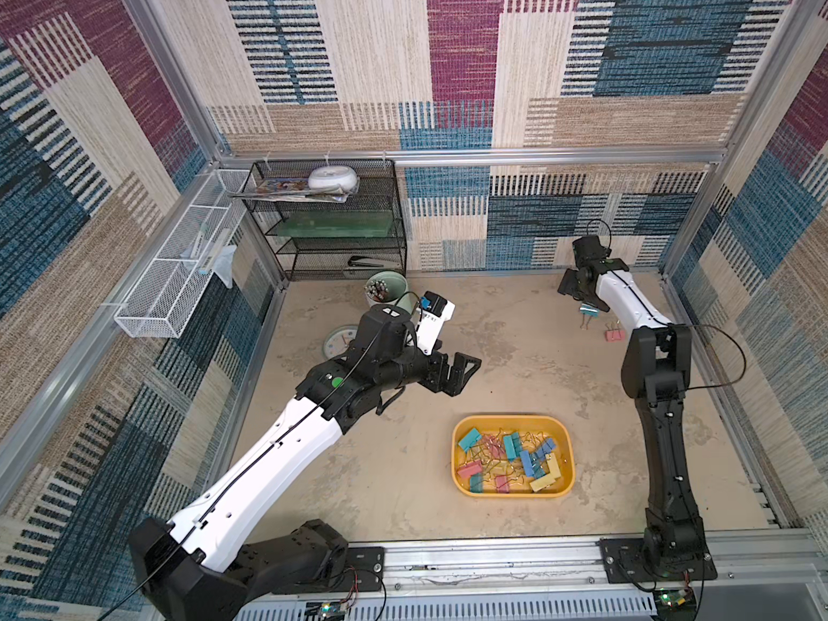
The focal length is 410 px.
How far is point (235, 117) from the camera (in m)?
0.88
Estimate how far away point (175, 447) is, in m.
0.81
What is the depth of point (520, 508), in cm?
81.7
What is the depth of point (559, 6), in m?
0.74
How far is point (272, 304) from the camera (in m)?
1.22
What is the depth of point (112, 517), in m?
0.66
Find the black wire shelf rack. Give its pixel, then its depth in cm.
(324, 219), 101.1 cm
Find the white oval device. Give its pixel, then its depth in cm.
(328, 178), 90.5 cm
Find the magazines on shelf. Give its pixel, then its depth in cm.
(268, 188), 92.7 cm
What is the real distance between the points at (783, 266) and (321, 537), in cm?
100.5
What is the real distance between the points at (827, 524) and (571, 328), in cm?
62.5
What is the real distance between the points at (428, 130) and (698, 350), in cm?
90.5
